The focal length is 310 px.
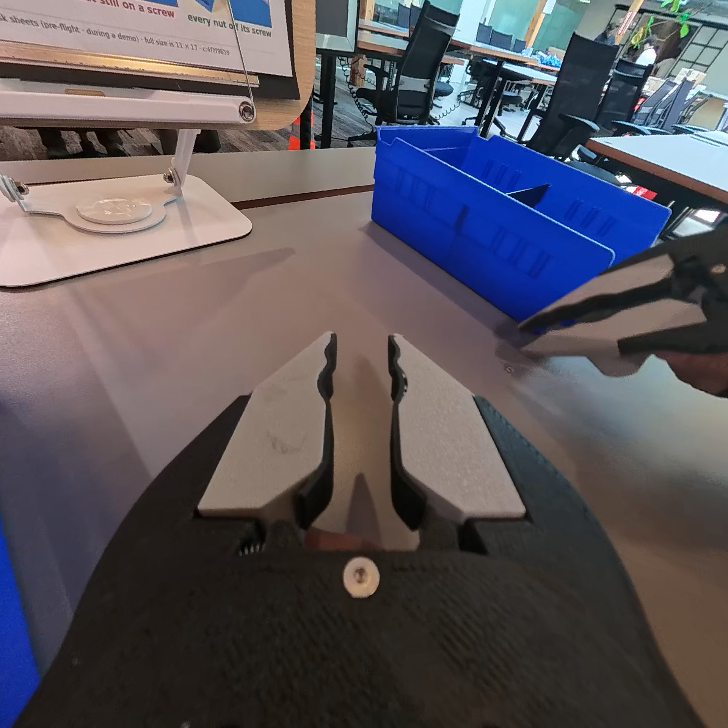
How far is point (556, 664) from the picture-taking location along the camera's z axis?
41 millimetres

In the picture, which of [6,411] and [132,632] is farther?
[6,411]

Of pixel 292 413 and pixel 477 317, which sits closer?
pixel 292 413

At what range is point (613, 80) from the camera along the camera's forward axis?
2.33 metres

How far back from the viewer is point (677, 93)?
2.95 m

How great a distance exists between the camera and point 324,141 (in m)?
2.63

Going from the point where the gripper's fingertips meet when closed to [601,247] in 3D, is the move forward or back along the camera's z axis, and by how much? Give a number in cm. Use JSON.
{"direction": "forward", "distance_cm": 8.7}

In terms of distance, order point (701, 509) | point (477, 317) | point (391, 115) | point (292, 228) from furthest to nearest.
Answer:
point (391, 115) → point (292, 228) → point (477, 317) → point (701, 509)

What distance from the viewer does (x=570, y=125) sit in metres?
1.71

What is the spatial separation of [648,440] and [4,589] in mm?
408

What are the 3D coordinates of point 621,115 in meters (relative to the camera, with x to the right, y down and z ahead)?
(1.992, -1.921, 2.364)

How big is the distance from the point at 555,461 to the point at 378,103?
121.90 inches

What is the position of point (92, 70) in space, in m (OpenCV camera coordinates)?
(-0.163, -0.176, 0.183)

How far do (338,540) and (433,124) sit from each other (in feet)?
14.73

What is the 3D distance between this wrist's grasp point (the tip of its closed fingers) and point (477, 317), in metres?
0.21

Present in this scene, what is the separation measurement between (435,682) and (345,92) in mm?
5809

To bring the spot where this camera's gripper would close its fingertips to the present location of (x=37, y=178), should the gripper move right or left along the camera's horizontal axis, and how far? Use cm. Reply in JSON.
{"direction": "left", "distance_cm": 35.9}

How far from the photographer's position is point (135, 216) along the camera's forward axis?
0.999 ft

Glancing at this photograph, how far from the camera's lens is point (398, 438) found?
3.16 inches

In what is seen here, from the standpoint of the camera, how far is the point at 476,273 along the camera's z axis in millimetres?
337

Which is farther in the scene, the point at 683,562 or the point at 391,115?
the point at 391,115

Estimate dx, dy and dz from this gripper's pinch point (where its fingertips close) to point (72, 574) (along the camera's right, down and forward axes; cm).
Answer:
(-13.1, 10.9, -1.5)

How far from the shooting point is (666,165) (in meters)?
1.21

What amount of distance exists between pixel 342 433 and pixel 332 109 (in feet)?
10.26

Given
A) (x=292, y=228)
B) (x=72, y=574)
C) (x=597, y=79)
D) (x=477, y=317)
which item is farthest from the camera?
(x=597, y=79)

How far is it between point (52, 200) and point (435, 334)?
15.82 inches

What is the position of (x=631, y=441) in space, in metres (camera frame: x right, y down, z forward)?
(0.219, 0.063, 0.250)
